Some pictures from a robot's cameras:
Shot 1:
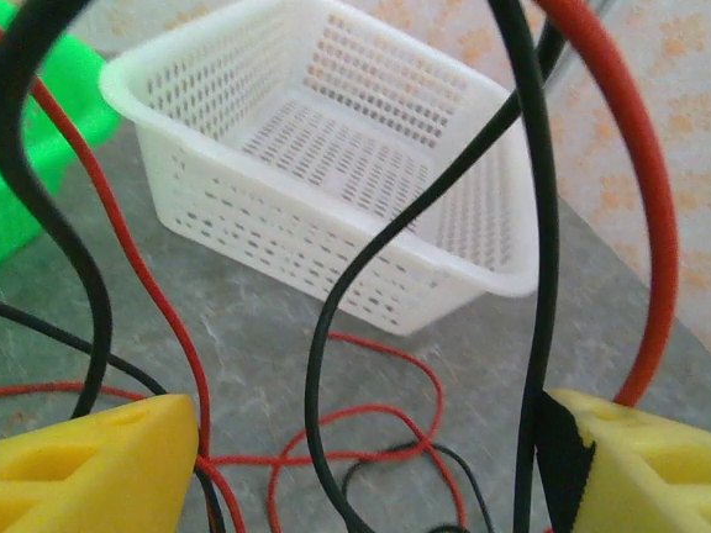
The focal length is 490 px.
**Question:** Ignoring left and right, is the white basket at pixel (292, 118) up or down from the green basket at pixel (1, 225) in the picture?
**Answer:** Up.

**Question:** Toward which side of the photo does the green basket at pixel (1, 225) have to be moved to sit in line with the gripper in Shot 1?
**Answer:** Right.

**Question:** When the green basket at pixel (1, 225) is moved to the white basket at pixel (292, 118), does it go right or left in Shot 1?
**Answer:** Right.

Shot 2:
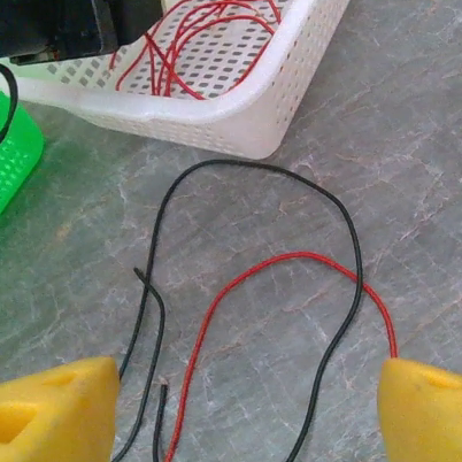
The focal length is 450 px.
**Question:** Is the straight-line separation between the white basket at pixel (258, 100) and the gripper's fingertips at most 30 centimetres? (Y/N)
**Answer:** Y.

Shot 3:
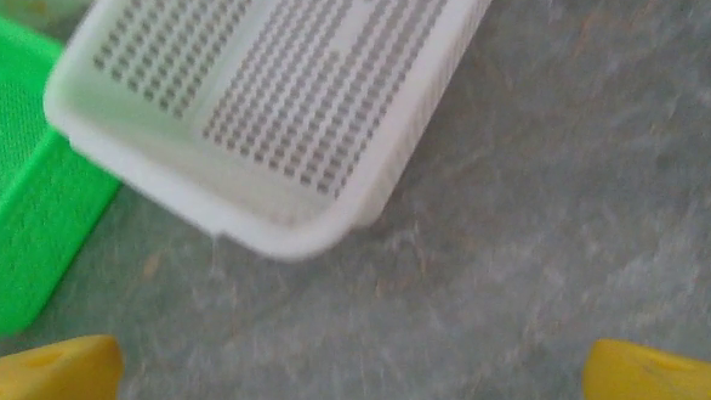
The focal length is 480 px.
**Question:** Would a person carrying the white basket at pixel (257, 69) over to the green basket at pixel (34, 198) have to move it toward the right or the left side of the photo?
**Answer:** Left.

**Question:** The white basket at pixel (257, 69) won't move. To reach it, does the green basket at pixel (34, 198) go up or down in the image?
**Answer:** Up.

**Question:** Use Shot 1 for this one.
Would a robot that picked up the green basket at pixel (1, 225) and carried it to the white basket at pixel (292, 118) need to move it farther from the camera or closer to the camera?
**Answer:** Farther.

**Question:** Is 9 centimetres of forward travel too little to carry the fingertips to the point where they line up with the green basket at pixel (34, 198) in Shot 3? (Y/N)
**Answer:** Y.

